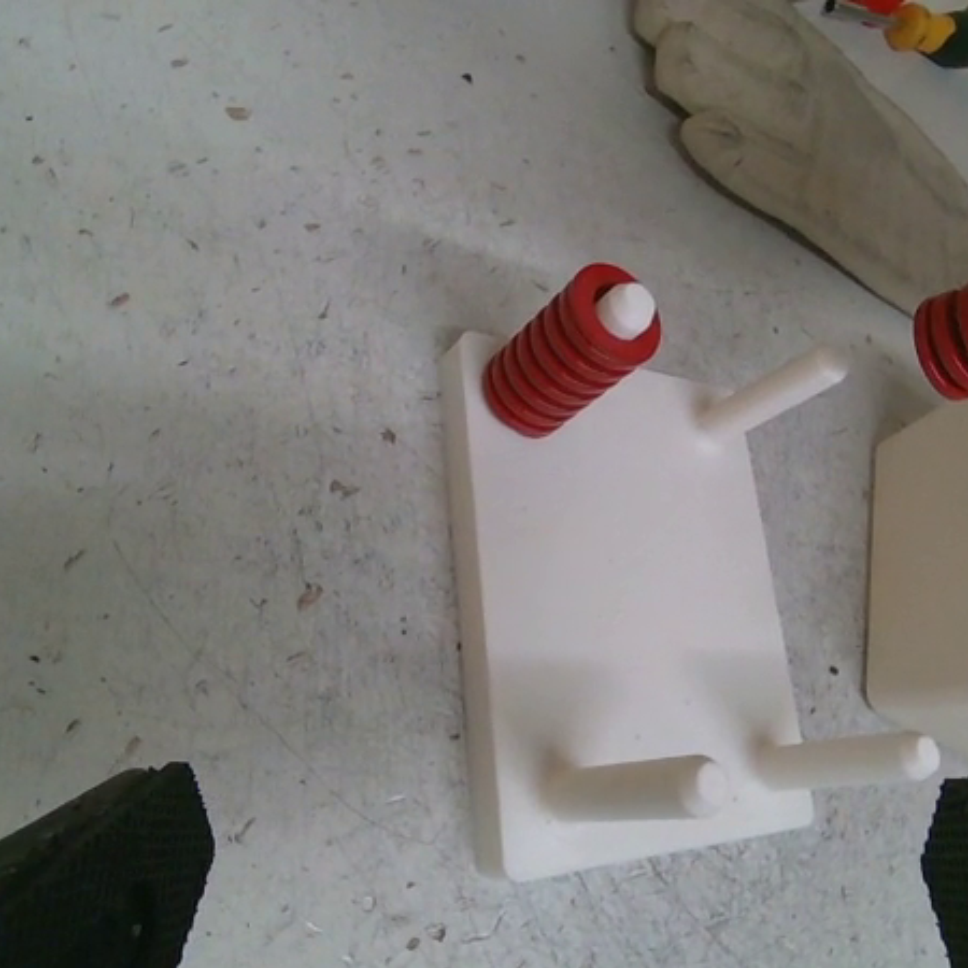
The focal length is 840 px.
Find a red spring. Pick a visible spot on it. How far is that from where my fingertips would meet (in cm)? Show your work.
Where the fingertips would meet: pixel (576, 821), depth ≈ 9.5 cm
Red spring: pixel (564, 360), depth ≈ 22.3 cm
Forward = object depth - fingertip depth = 22.3 - 9.5 = 12.8 cm
Right of the fingertips ≈ -0.2 cm
Down from the fingertips ≈ -7.8 cm
Distance = sqrt(forward^2 + right^2 + down^2) = sqrt(12.8^2 + (-0.2)^2 + (-7.8)^2) = 15.0 cm
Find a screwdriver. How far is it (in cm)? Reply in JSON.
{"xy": [956, 41], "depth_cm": 55.1}
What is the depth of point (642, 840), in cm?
23.8
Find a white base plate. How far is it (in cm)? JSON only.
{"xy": [622, 629], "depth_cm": 25.7}
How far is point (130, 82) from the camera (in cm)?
23.5
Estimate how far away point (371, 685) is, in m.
0.222
